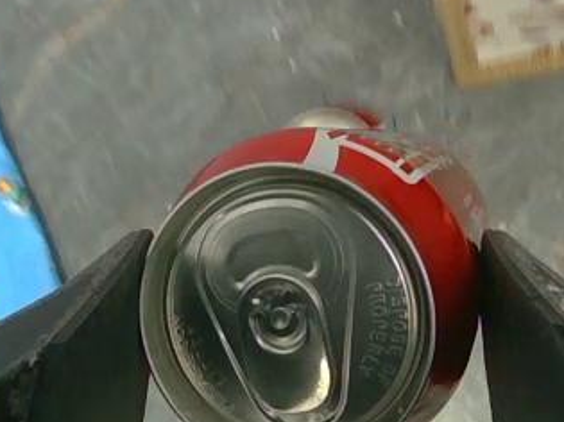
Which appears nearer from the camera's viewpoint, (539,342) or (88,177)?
(539,342)

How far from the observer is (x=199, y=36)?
18.24 inches

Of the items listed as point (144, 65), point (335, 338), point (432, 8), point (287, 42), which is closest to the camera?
point (335, 338)

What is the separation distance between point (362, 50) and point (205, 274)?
0.328 m

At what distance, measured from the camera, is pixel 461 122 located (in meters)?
0.407

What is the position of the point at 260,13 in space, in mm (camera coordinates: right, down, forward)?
(-14, -129, 450)

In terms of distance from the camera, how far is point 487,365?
0.133 meters

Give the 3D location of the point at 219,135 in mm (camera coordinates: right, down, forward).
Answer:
(-40, -50, 455)

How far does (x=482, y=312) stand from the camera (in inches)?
5.34

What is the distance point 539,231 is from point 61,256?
31.1cm

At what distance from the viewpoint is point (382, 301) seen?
0.117 metres

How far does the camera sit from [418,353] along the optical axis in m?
0.116

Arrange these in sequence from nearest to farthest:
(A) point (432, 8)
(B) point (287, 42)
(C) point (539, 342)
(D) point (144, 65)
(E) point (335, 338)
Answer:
(C) point (539, 342) → (E) point (335, 338) → (A) point (432, 8) → (B) point (287, 42) → (D) point (144, 65)

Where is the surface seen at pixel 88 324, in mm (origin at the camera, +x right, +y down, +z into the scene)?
(-27, 16, 101)

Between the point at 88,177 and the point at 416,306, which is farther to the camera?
the point at 88,177

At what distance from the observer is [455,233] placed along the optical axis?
0.127 m

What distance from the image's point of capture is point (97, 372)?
0.339 ft

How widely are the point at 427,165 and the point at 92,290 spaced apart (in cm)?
6.6

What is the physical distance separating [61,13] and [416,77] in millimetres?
259

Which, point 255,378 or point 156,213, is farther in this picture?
point 156,213

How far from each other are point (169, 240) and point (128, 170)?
1.180 ft

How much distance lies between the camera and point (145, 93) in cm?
47.4

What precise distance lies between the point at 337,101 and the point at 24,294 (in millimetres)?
246
